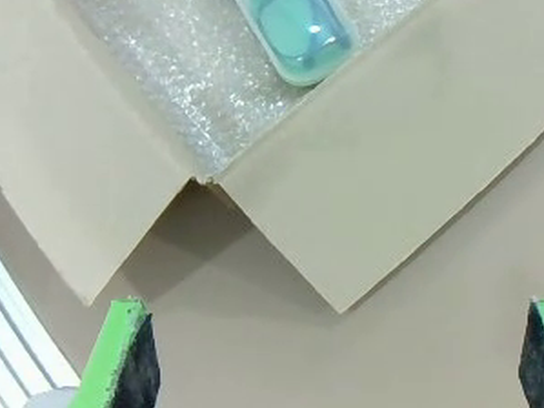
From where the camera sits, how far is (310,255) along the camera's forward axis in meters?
0.391

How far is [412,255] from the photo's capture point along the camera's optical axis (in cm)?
42.4

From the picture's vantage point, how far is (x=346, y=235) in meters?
0.392

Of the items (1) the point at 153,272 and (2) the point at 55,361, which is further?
(2) the point at 55,361

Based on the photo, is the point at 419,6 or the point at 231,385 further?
the point at 231,385

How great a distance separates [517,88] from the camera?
388 millimetres

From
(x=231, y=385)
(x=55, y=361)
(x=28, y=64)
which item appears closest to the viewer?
(x=28, y=64)

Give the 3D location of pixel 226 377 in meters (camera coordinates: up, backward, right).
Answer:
(-0.116, -0.429, -0.033)

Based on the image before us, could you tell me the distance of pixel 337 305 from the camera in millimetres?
411

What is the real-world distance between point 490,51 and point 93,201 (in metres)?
0.253

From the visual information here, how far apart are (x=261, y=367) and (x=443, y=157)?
0.595 ft

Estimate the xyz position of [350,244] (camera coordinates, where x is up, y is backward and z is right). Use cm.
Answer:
(-2.5, -39.6, 4.7)

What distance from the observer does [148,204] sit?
0.354m

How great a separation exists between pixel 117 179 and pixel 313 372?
177 millimetres

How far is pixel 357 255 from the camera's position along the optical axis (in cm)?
40.0

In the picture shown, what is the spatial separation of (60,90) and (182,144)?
0.084m

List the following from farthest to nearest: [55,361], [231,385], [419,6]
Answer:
[55,361] > [231,385] > [419,6]

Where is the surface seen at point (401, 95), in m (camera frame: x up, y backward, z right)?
(0.062, -0.365, 0.073)

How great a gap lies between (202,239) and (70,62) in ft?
0.489

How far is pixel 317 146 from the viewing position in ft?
1.191

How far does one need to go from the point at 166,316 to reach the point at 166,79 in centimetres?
16.3

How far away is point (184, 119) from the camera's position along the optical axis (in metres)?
0.442

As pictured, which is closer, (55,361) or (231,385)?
(231,385)
